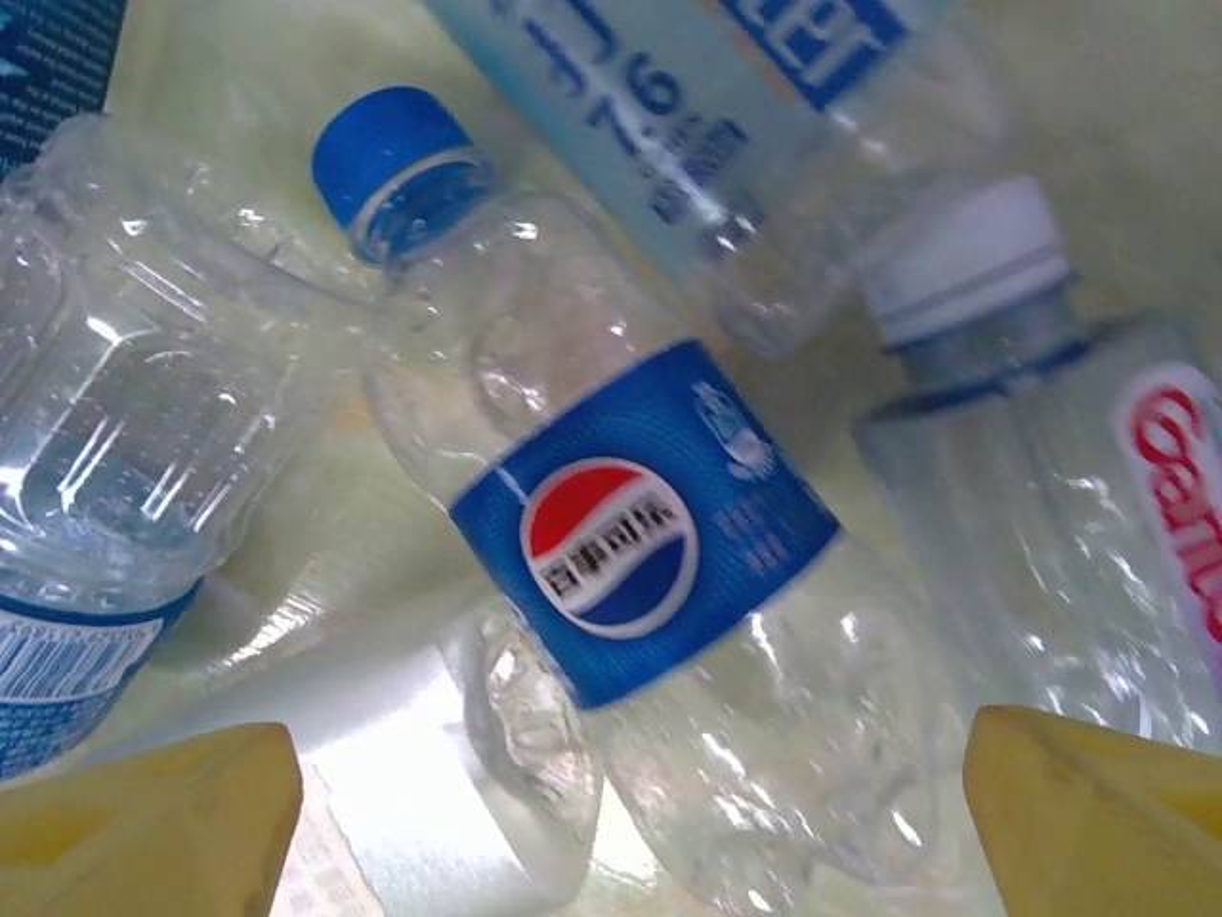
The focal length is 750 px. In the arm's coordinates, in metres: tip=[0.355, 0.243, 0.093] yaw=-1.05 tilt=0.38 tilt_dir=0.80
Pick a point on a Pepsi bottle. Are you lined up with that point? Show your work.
Pepsi bottle: at (632, 554)
Spot straight below the gripper: (643, 693)
Gap right in the image ≈ -0.001 m
Gap up in the image ≈ 0.022 m
Image right, in the arm's axes = (cos(yaw), sin(yaw)) = (cos(-1.05), sin(-1.05)) = (0.498, -0.867)
Image up, in the arm's axes = (-sin(yaw), cos(yaw)) = (0.867, 0.498)
Move = gap right × image right + gap up × image up = -0.001 × (0.498, -0.867) + 0.022 × (0.867, 0.498) = (0.019, 0.012) m
New position = tip + move = (0.355, 0.243) + (0.019, 0.012) = (0.374, 0.255) m
Length of the move = √(0.019² + 0.012²) = 0.022 m
Lined up (within 0.02 m)? 0.022 ≥ 0.02, so no
